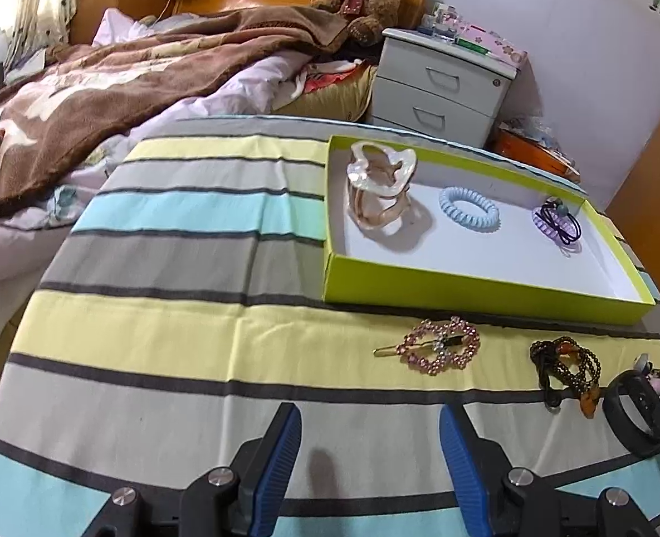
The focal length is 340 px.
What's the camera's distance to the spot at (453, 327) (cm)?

~17.2cm.

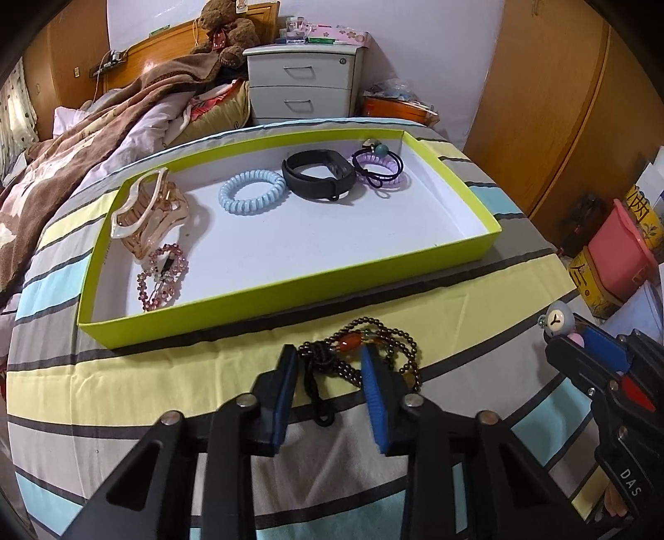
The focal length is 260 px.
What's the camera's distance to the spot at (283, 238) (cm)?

~16.7cm.

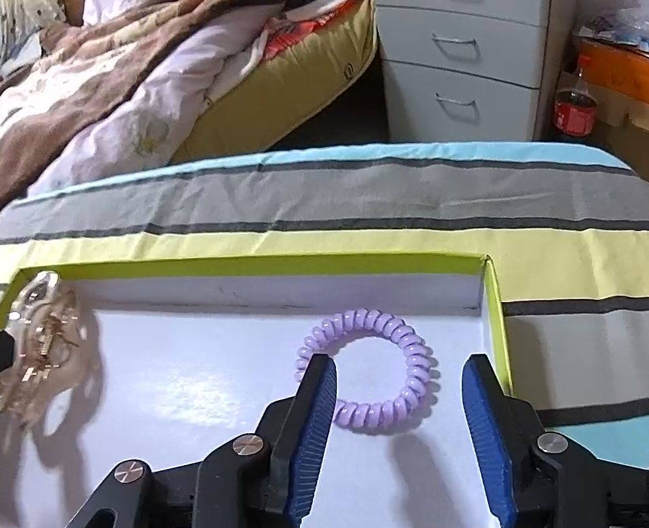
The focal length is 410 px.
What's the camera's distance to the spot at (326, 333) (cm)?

~17.0cm.

